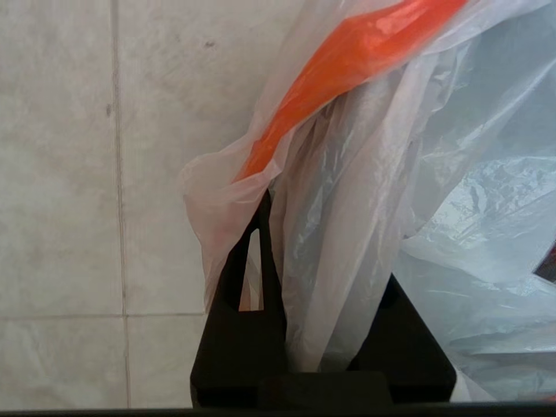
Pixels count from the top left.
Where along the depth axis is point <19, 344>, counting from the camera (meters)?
0.344 meters
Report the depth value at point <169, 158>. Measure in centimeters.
33.4 centimeters
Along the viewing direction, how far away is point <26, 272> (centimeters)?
33.0 centimeters
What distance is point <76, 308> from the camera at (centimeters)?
34.6 centimeters
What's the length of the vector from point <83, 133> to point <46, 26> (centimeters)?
8.6 centimeters
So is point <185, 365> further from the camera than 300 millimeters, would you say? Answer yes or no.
Yes
